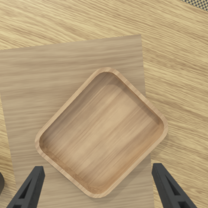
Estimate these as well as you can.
The tray at (101, 133) lies at roughly 341 millimetres from the camera.
The distance from the camera to the spot at (145, 137) is 350 millimetres.
The distance of the spot at (147, 54) from the tray at (101, 133) is about 165 millimetres.
